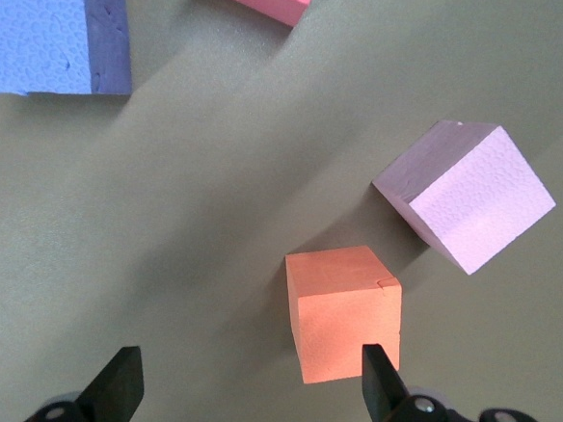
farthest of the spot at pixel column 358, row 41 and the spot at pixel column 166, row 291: spot at pixel column 166, row 291
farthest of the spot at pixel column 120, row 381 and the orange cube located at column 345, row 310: orange cube located at column 345, row 310
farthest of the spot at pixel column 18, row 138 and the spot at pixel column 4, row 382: spot at pixel column 4, row 382
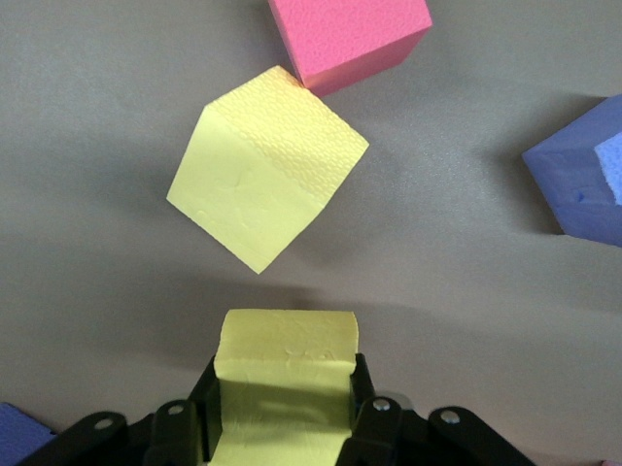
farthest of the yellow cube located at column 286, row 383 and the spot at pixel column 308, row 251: spot at pixel column 308, row 251
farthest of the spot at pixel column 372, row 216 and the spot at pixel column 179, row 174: spot at pixel column 372, row 216
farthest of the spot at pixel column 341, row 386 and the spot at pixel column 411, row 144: spot at pixel column 411, row 144
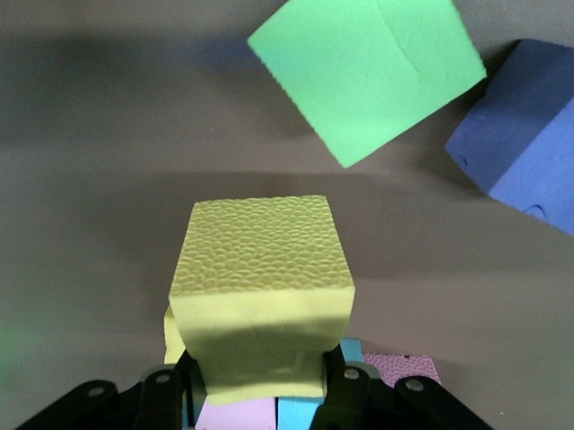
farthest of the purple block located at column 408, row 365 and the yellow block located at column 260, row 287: purple block
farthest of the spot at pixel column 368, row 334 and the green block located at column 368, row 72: spot at pixel column 368, row 334
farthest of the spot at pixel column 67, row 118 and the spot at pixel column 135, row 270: spot at pixel column 135, row 270
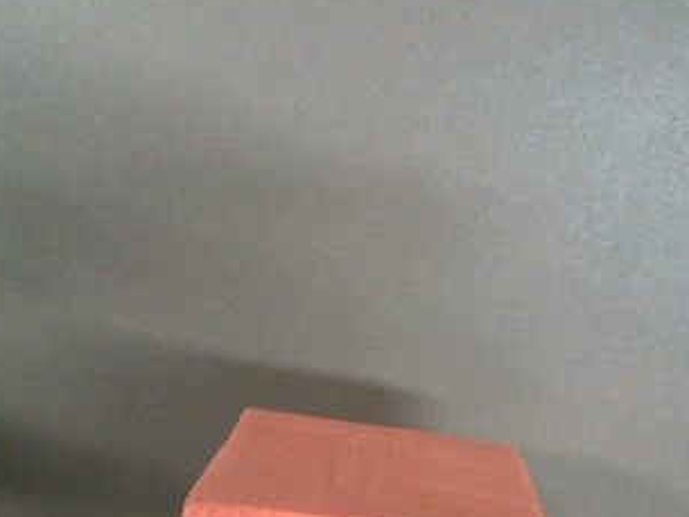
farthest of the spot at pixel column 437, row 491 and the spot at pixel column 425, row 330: spot at pixel column 425, row 330
